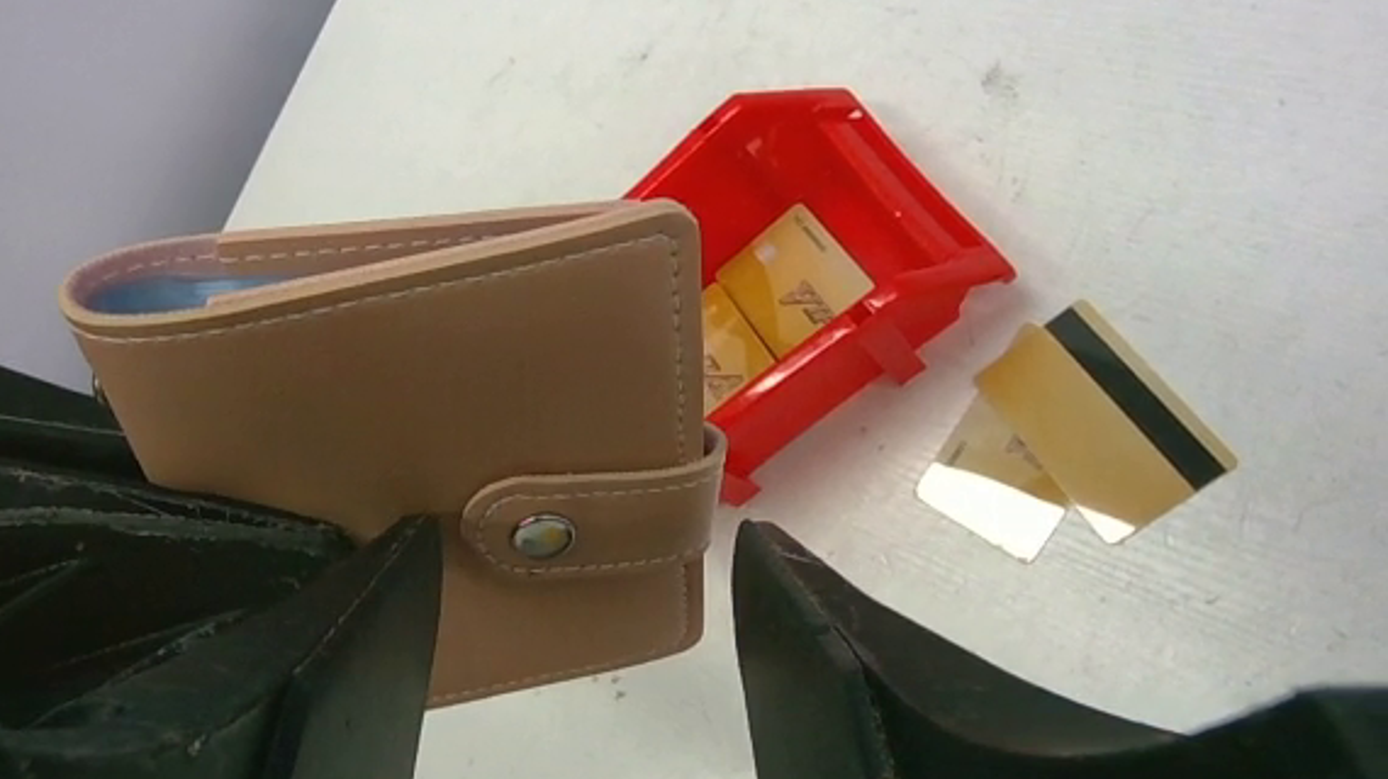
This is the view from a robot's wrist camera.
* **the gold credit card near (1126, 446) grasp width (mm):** 54
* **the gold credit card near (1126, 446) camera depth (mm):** 363
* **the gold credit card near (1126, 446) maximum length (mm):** 87
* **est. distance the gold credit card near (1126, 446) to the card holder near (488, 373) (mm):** 322
